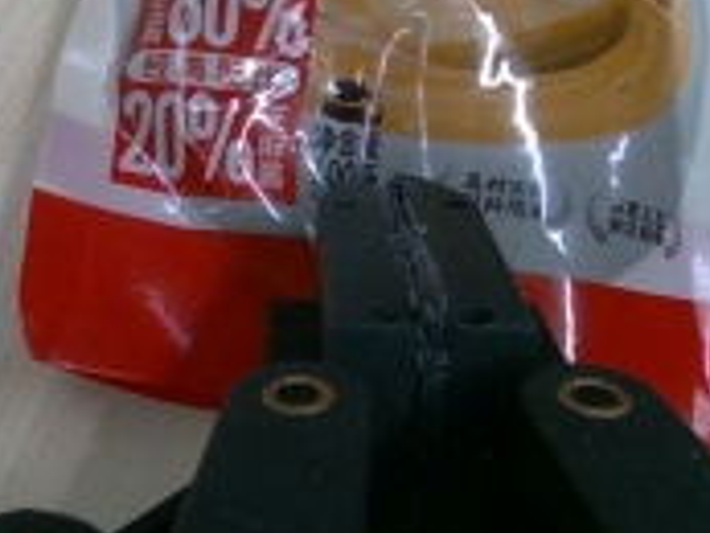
The nearer to the camera, of the spot at column 289, row 444 and the spot at column 158, row 338, is the spot at column 289, row 444.
Relative to the camera, the spot at column 535, row 43 sits at a depth of 11.2 centimetres.
In camera coordinates, the spot at column 301, row 276 has a depth of 9.4 centimetres.
The distance from the camera to the spot at column 629, row 272 is 11.2 centimetres.
The distance of the spot at column 629, row 272 from the spot at column 158, row 338 is about 5.8 centimetres.
Seen from the camera, the spot at column 441, row 18 lies at a depth of 10.9 centimetres.
